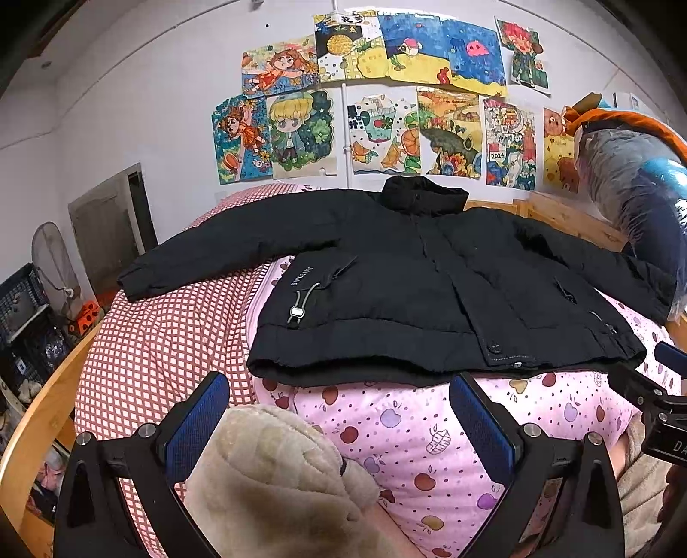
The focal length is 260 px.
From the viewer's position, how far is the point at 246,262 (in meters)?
0.381

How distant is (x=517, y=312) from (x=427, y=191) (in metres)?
0.509

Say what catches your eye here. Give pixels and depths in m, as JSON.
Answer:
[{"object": "large black padded jacket", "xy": [399, 279], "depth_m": 0.259}, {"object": "beige plush blanket", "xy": [274, 473], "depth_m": 0.164}, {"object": "red checked quilt", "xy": [162, 343], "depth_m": 0.245}]

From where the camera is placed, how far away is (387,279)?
0.856 feet

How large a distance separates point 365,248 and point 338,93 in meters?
0.713

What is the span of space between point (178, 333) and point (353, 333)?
0.657ft

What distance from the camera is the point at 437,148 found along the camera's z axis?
83.6cm

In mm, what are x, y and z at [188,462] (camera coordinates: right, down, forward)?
(-51, 55, 65)

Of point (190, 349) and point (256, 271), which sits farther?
point (256, 271)

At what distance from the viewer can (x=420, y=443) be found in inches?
7.47

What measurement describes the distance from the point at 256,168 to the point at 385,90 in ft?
1.927

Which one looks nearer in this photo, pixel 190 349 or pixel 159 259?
pixel 190 349

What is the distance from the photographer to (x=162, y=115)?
0.788m

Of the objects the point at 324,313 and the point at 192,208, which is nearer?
the point at 324,313

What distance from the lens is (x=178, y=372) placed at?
0.239 metres

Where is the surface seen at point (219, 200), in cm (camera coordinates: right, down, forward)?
(-51.8, -42.2, 100.2)

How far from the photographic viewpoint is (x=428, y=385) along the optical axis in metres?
0.207

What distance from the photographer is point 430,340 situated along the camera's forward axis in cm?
21.2
